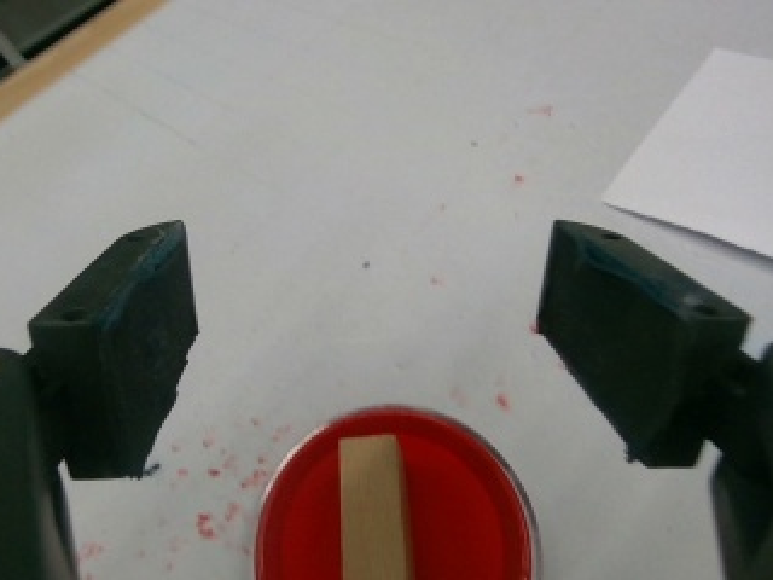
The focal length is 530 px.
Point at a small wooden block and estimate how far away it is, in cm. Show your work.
Position in the image: (373, 503)
Edges: (340, 508), (406, 507)
Apparent size = sqrt((406 - 340)^2 + (508 - 507)^2) = 66 px
Actual size: about 1.6 cm
Distance from the camera = focal length * actual size / apparent size = 530 * 1.6 / 66 = 12.8 cm
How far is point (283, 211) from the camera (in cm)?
24.1
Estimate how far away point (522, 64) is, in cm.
25.9
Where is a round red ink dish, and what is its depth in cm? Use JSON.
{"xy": [469, 513], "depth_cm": 14.3}
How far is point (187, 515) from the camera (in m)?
0.17
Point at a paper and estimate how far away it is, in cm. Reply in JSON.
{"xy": [737, 172], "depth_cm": 19.7}
